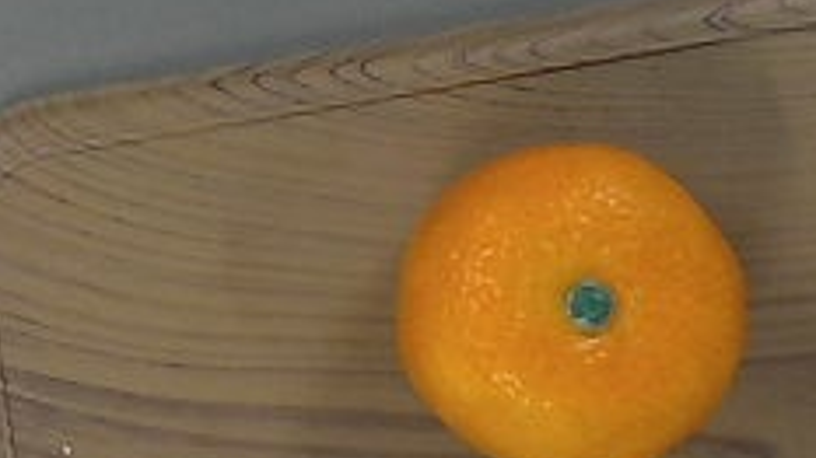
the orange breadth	0.07 m
